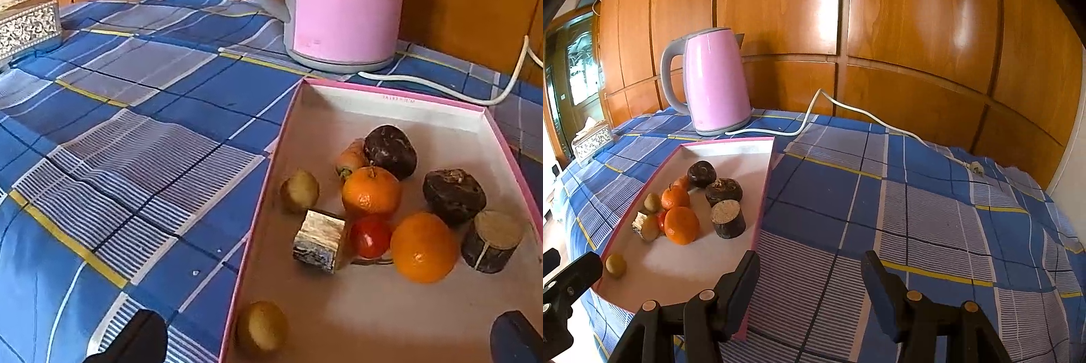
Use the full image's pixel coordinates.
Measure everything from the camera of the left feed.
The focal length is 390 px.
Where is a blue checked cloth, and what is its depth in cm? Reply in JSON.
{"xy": [91, 162], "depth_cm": 27.9}
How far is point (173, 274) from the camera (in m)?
0.209
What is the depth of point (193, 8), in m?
0.612
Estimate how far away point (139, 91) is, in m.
0.377
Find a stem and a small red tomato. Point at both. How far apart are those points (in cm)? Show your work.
Stem: pixel (373, 173), depth ~ 24.3 cm
Small red tomato: pixel (370, 235), depth ~ 22.4 cm
Gap across the image ~ 3.7 cm
Depth gap = 24.3 - 22.4 = 1.9 cm
Distance = sqrt(gap across the image**2 + depth gap**2) = sqrt(3.7**2 + 1.9**2) = 4.2 cm
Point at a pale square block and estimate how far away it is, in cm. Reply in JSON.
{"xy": [322, 247], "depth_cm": 20.4}
